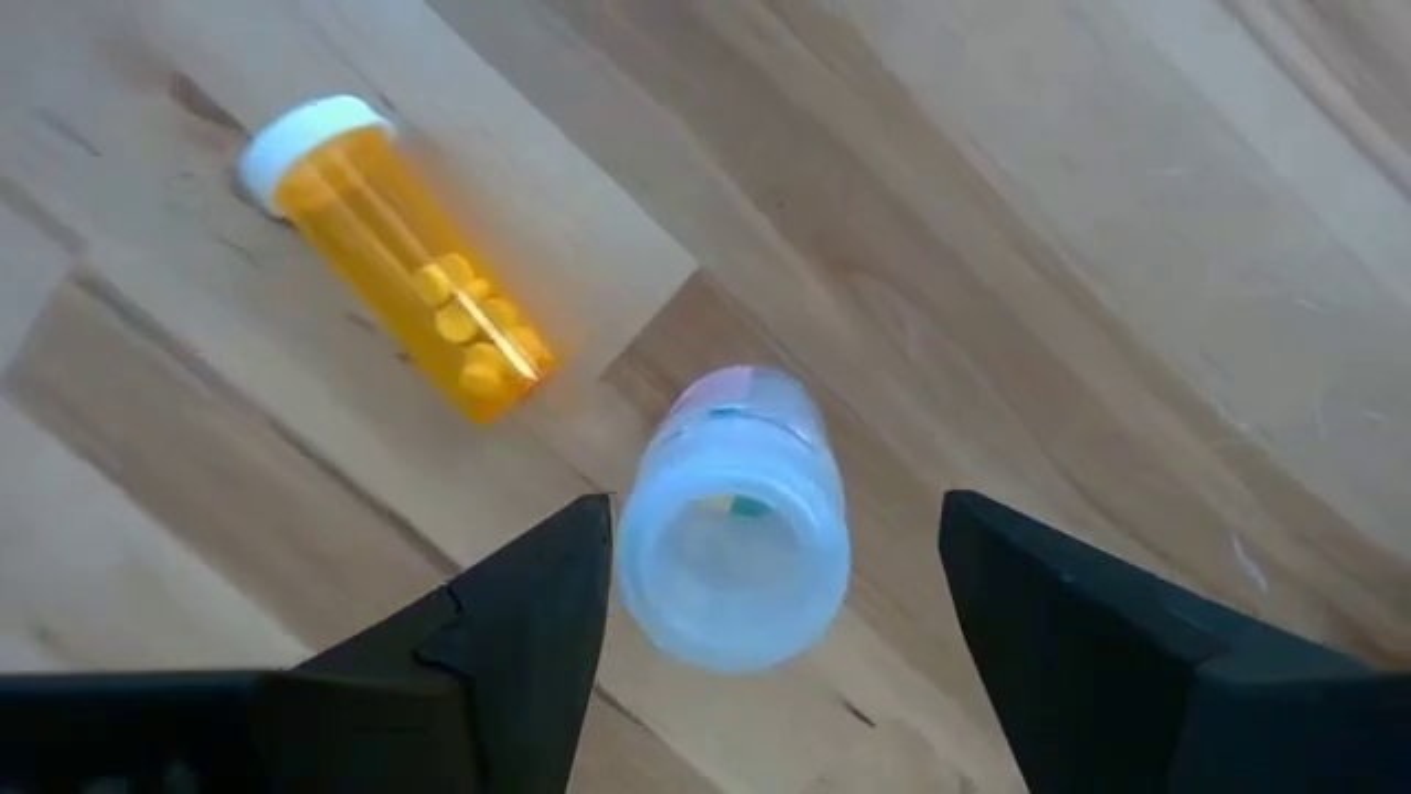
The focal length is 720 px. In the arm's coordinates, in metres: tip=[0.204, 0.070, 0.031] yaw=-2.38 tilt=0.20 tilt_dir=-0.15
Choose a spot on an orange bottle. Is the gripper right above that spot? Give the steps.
Orange bottle: pixel (408, 252)
Spot straight below the gripper: (789, 519)
Offset right in the image ≈ -0.076 m
Offset up in the image ≈ 0.039 m
Image right, in the arm's axes = (cos(yaw), sin(yaw)) = (cos(-2.38), sin(-2.38)) = (-0.724, -0.690)
Image up, in the arm's axes = (-sin(yaw), cos(yaw)) = (0.690, -0.724)
Move = offset right * image right + offset up * image up = -0.076 * (-0.724, -0.690) + 0.039 * (0.690, -0.724) = (0.082, 0.024) m
New position = tip + move = (0.204, 0.070) + (0.082, 0.024) = (0.286, 0.094) m
Distance to move = sqrt(0.082^2 + 0.024^2) = 0.085 m
Lined up (within 0.02 m)? 0.085 >= 0.02, so no
